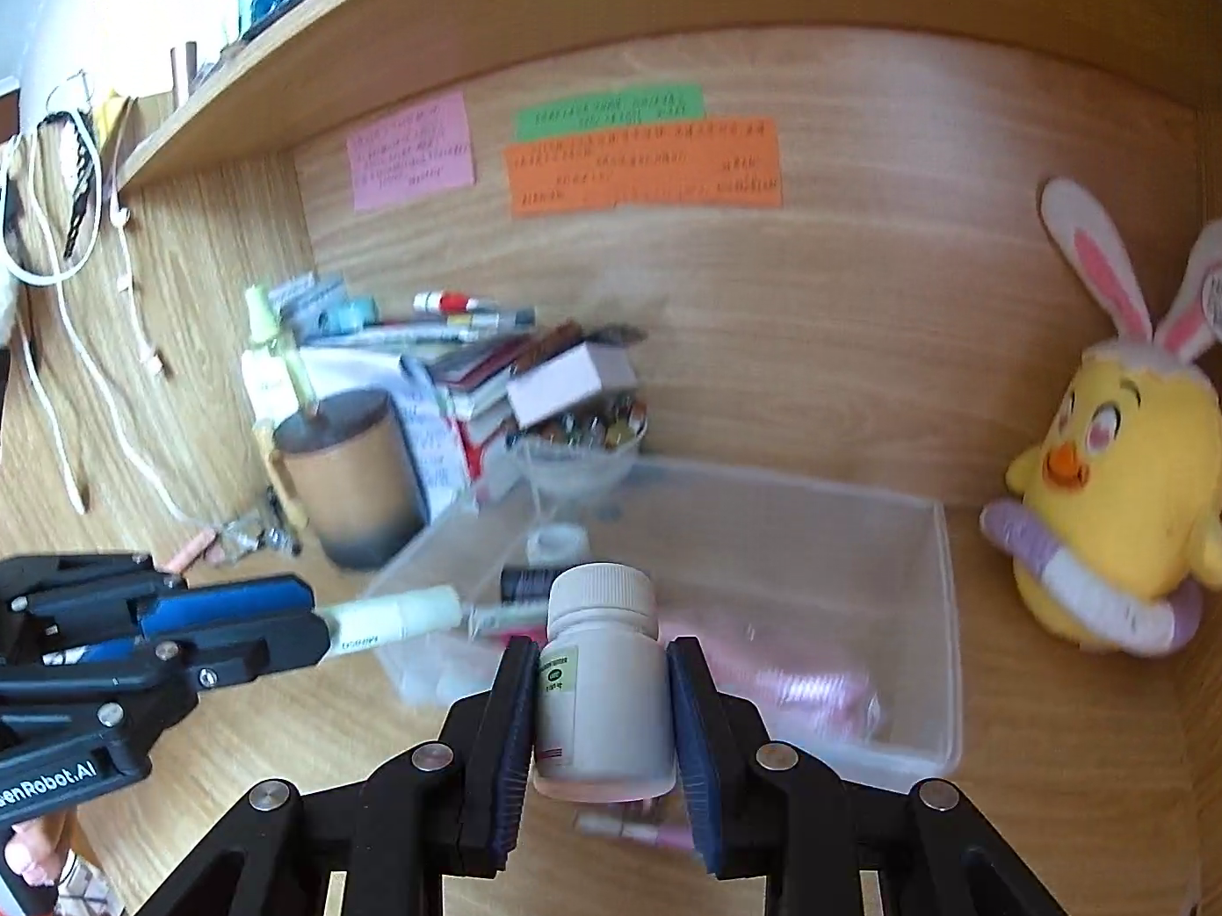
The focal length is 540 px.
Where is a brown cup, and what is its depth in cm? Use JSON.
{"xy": [346, 464], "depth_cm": 32.7}
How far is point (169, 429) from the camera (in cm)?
37.7
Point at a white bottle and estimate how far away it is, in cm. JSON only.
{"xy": [605, 745], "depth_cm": 9.4}
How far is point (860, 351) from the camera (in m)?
0.334
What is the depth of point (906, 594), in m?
0.278
